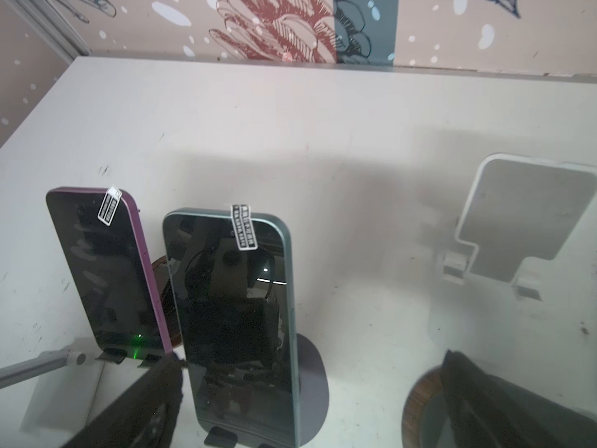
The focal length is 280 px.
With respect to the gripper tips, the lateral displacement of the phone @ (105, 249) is 15.8 cm to the left.
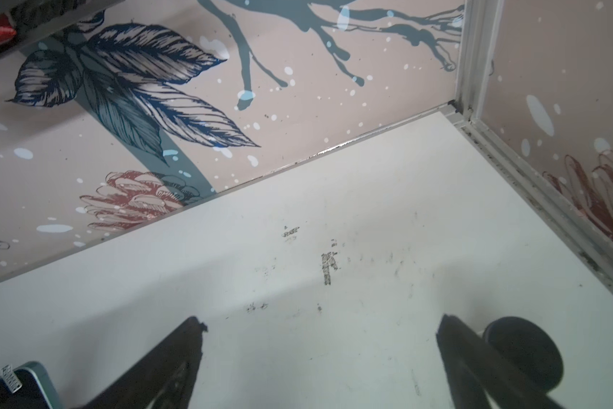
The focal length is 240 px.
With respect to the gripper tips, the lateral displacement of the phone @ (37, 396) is 23.6 cm to the left.
